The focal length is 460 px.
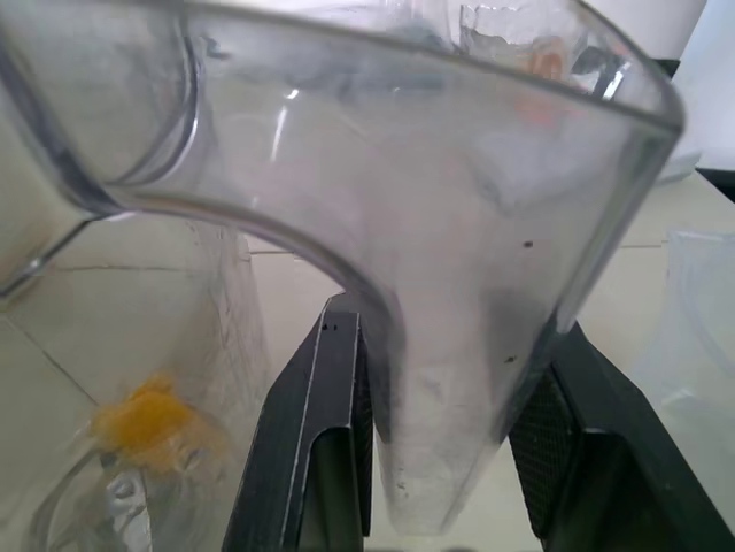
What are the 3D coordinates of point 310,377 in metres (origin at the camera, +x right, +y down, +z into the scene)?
(-0.008, 0.014, 0.064)

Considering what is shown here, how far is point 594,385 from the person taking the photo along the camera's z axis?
63 millimetres

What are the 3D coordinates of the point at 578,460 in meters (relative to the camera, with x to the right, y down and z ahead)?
(0.028, 0.024, 0.059)

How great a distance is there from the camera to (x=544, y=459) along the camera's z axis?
6.5 cm

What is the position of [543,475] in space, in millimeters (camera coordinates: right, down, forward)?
(26, 29, 65)

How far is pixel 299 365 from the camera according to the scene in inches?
2.61

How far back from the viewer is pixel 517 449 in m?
0.074

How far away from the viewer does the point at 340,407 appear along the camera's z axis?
61 mm

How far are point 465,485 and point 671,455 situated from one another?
0.042 meters

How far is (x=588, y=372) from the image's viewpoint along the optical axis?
0.213 ft

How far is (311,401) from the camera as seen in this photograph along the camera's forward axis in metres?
0.061

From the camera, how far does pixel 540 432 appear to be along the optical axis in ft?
0.215

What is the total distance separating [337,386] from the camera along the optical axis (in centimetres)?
6.3
